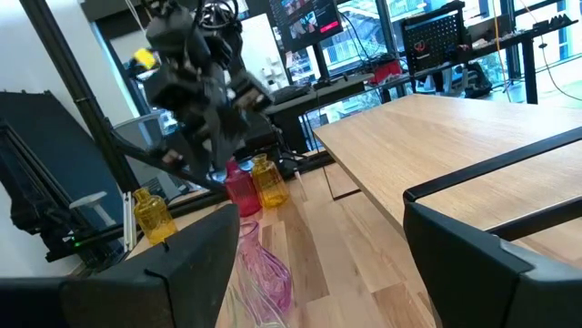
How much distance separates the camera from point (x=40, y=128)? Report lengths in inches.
Around 106.2 inches
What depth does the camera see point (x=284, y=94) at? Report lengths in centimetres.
Around 126.1 centimetres
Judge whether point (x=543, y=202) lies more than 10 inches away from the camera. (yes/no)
No
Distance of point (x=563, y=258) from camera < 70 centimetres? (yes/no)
Yes
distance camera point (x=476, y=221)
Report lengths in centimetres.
Around 16.0 centimetres
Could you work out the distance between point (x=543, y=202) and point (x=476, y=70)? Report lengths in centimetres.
Around 390.6 centimetres
